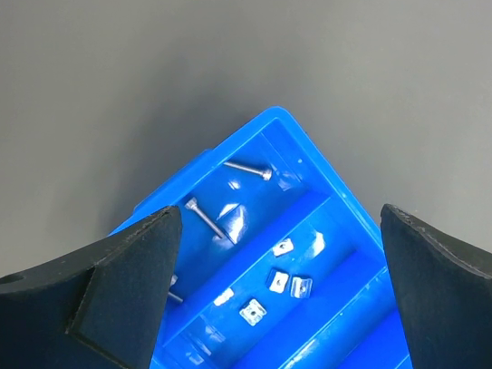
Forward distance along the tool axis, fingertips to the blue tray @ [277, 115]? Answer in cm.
12.0cm
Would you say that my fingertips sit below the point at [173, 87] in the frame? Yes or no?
yes
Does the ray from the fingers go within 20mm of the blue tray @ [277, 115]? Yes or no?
no
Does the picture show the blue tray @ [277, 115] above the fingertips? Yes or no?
yes
